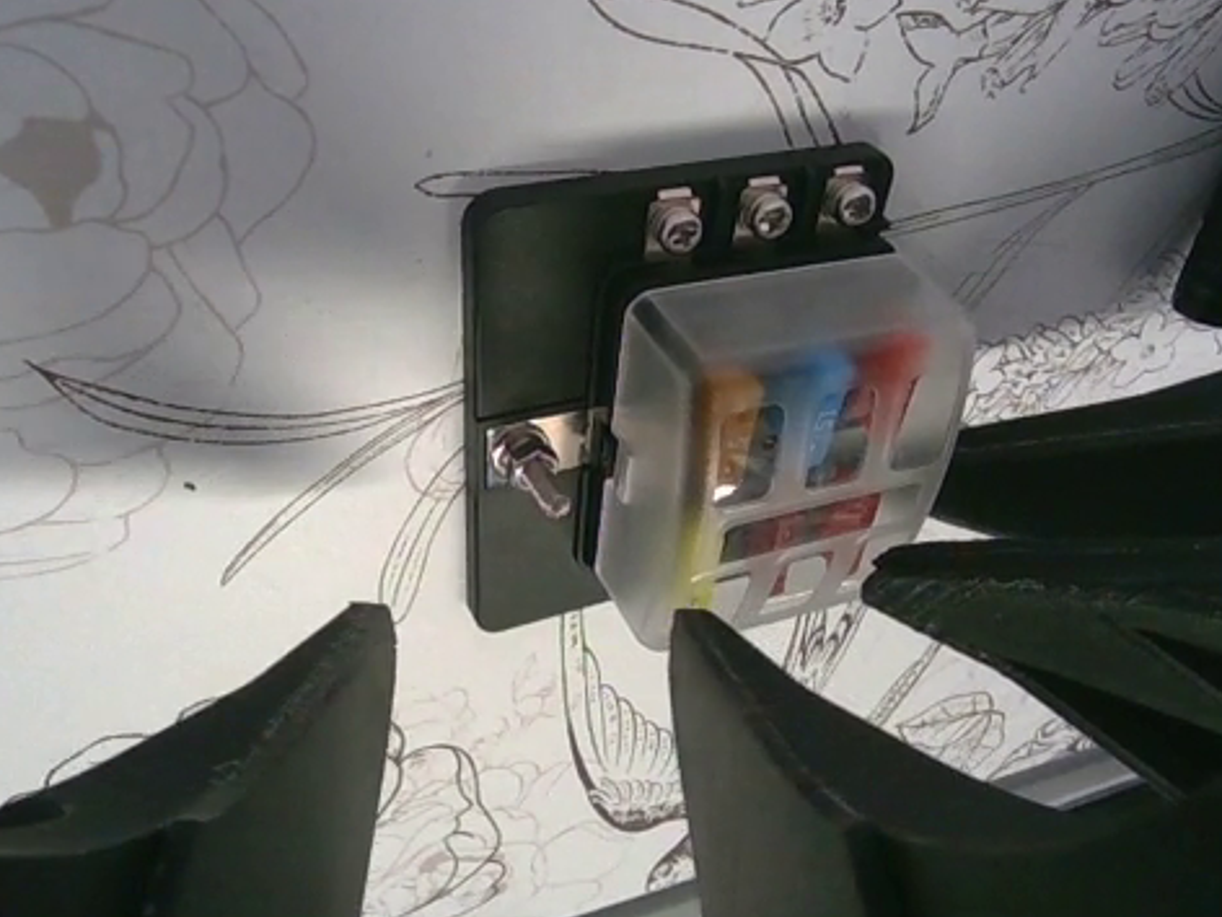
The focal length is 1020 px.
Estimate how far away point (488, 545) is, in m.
0.181
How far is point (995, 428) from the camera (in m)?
0.175
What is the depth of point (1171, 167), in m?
0.192
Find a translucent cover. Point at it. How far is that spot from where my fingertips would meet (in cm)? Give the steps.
Where the fingertips would meet: at (494, 626), depth ≈ 15.0 cm
Translucent cover: at (785, 415), depth ≈ 14.6 cm
Ahead = object depth - fingertip depth = 14.6 - 15.0 = -0.4 cm
Right of the fingertips ≈ 4.2 cm
Down from the fingertips ≈ -3.1 cm
Distance = √(ahead² + right² + down²) = √((-0.4)² + 4.2² + (-3.1)²) = 5.2 cm
